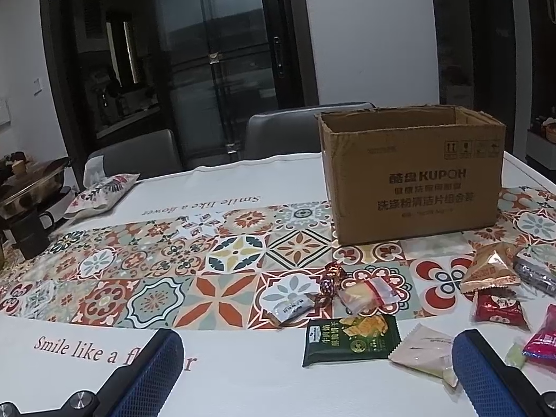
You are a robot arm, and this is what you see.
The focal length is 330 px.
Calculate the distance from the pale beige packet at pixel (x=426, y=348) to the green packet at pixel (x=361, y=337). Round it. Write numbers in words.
Six centimetres.
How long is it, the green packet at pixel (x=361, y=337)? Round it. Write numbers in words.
Nine centimetres.
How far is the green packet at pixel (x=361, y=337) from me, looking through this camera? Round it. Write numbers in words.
Twenty-nine centimetres.
